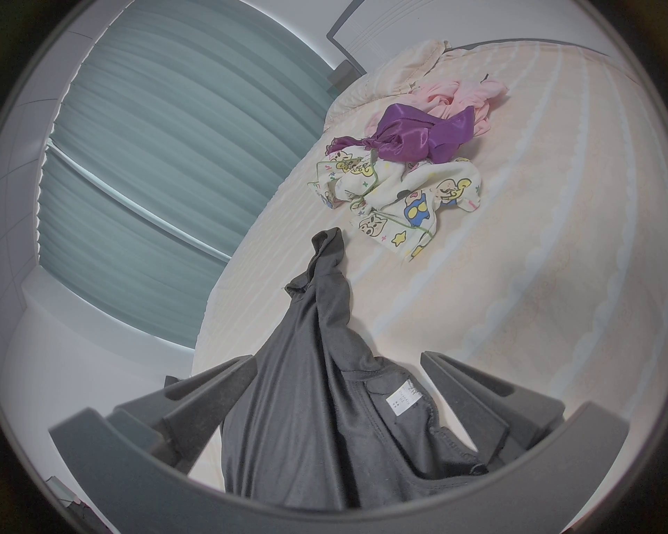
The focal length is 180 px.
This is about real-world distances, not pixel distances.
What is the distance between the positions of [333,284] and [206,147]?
4.895 feet

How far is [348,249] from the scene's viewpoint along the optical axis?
28.3 cm

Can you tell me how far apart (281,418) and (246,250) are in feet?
2.790

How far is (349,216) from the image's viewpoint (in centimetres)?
32.5

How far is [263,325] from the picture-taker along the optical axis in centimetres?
37.8

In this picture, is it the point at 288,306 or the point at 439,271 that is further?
the point at 288,306

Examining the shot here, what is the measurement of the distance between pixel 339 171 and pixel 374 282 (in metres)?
0.205

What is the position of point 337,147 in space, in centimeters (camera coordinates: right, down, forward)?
(0.7, -23.3, 31.4)

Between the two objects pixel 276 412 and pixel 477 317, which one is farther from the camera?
pixel 276 412

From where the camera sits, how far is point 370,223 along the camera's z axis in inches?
10.57

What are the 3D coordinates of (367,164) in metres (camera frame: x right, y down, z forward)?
(0.049, -0.146, 0.234)

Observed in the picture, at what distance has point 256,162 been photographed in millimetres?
1191

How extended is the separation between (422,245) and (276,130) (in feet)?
4.793

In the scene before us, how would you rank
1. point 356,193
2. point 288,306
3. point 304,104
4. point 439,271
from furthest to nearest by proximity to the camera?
1. point 304,104
2. point 288,306
3. point 356,193
4. point 439,271

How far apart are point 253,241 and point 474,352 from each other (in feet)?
3.080

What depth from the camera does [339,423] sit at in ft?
0.515

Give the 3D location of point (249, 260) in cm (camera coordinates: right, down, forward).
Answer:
(-36.1, -3.0, 73.3)

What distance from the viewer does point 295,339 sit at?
0.270m

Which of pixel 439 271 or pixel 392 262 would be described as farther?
pixel 392 262

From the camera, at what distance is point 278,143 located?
117.3 cm

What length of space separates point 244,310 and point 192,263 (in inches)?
54.08

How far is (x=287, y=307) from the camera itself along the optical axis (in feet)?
1.116

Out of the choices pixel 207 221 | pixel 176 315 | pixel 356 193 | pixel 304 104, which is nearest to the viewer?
pixel 356 193
